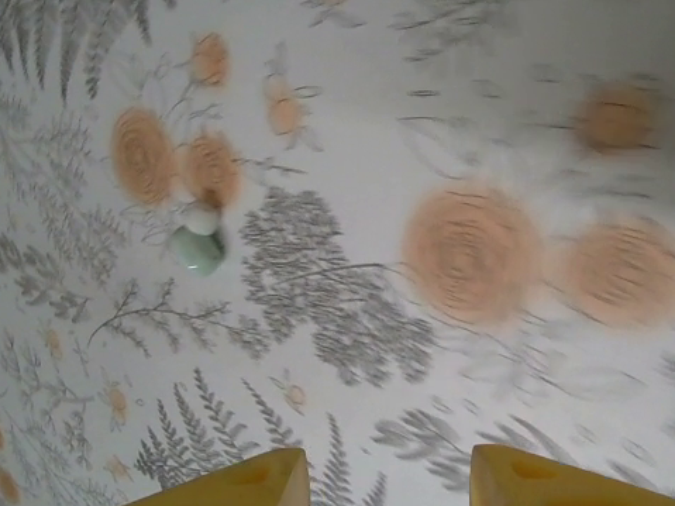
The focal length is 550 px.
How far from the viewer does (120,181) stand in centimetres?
24.8

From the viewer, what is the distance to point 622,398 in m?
0.14

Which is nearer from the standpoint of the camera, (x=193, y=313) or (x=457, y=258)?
(x=457, y=258)

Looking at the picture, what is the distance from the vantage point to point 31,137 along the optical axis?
0.930 feet

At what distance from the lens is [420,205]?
0.16m

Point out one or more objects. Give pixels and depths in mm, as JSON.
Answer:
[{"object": "table", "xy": [661, 389], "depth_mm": 133}]

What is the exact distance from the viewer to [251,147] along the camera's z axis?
0.20 m

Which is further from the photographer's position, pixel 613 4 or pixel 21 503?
pixel 21 503

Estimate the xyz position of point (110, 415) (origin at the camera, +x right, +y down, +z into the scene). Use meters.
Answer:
(-0.119, 0.085, 0.297)

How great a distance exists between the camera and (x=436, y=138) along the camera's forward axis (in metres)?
0.16

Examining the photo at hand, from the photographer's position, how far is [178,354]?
0.25 metres

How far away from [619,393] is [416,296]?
0.209 ft

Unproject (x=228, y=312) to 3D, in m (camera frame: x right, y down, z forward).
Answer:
(-0.043, 0.024, 0.224)

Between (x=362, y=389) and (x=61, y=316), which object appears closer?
(x=362, y=389)

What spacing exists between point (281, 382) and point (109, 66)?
0.486ft

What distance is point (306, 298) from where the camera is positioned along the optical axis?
0.20m

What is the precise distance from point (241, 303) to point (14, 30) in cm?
17.7

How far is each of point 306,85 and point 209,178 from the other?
0.191 ft
